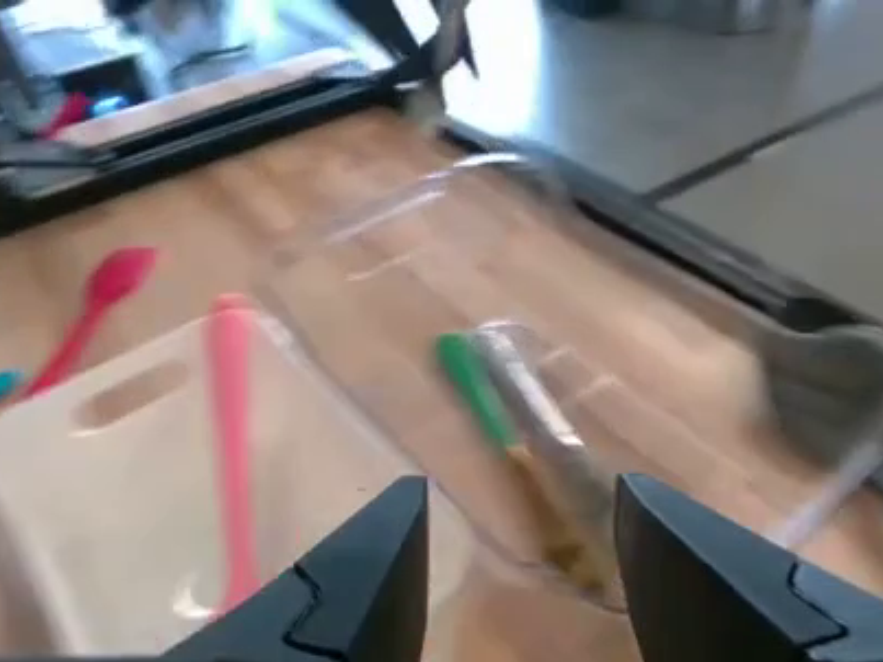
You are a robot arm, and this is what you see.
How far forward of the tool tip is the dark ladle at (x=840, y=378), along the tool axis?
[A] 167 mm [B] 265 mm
[B] 265 mm
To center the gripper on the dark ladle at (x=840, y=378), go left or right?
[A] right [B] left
[A] right
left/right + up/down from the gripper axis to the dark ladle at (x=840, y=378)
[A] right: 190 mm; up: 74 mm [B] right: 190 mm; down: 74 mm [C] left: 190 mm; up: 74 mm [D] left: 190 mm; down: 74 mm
[B] right: 190 mm; down: 74 mm
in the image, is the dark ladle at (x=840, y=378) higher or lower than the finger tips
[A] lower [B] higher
[B] higher
